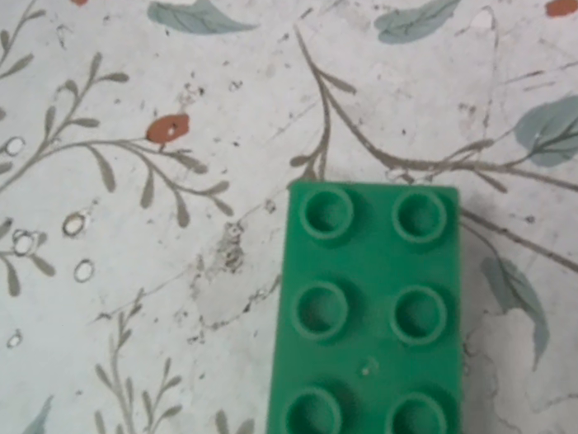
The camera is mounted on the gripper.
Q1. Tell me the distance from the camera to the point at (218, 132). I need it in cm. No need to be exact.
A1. The camera is 14 centimetres from the point at (218, 132).

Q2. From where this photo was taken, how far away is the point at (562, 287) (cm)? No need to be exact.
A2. Approximately 11 centimetres.

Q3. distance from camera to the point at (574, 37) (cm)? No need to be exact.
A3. 13 centimetres, roughly.

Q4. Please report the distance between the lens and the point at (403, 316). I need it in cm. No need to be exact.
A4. Its depth is about 9 centimetres.

